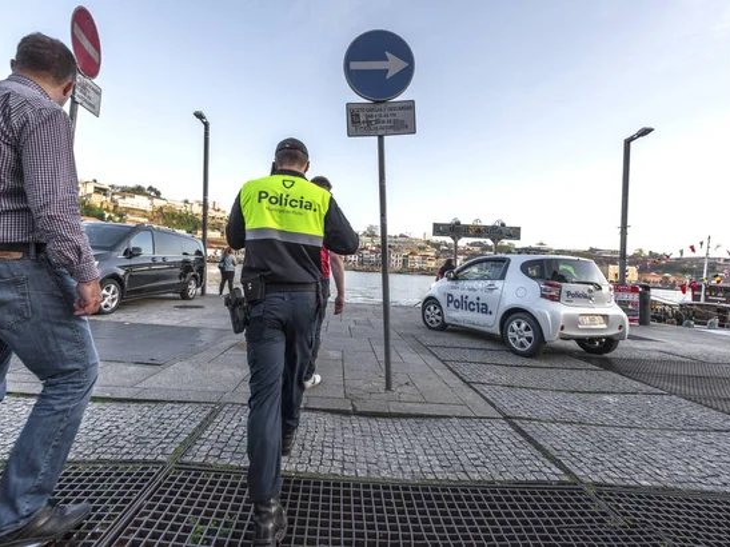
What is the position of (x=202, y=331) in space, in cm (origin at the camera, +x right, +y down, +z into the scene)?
(-258, 92, 613)

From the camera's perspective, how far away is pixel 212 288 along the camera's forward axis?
14.6 m

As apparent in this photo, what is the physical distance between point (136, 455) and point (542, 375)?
173 inches

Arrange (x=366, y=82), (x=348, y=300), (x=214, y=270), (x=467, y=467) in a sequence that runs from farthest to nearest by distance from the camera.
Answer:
(x=214, y=270)
(x=348, y=300)
(x=366, y=82)
(x=467, y=467)

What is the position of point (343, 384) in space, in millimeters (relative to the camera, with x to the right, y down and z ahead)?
(-213, 1101, 3857)

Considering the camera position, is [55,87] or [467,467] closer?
[55,87]

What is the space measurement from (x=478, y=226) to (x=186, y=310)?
2666cm

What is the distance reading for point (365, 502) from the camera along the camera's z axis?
6.44 feet

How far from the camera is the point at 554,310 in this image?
219 inches

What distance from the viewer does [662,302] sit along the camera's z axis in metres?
22.0

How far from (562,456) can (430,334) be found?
190 inches

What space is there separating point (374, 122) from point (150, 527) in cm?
336

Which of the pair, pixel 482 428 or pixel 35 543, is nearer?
pixel 35 543

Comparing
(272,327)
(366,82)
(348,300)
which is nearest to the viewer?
(272,327)

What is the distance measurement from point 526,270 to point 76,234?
5903 mm

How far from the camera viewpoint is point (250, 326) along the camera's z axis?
1851 mm

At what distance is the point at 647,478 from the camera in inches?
94.4

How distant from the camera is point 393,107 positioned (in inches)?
143

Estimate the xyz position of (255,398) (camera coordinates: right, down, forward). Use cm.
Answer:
(-49, 56, 175)

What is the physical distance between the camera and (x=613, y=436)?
303 cm

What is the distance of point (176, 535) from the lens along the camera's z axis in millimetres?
1628

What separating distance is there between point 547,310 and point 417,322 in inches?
150

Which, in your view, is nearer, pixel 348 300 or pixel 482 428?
pixel 482 428
